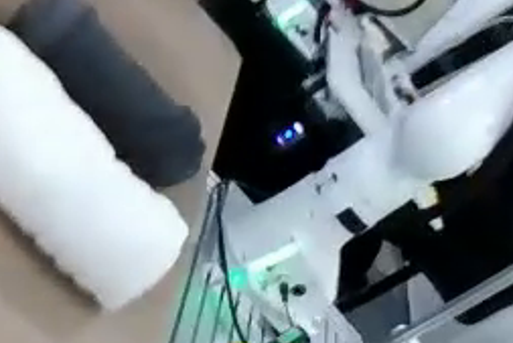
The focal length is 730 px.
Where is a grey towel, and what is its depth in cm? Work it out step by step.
Location: (155, 132)
Edges: (27, 3), (193, 173)
Span in pixels = √((193 - 27)² + (173 - 3)²) = 238 px
Actual span ≈ 20.5 cm
Depth = focal length · actual span / span in pixels = 730 · 20.5 / 238 = 62.9 cm
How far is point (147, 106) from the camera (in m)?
0.61
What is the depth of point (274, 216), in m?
1.04
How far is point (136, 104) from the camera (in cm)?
61.1
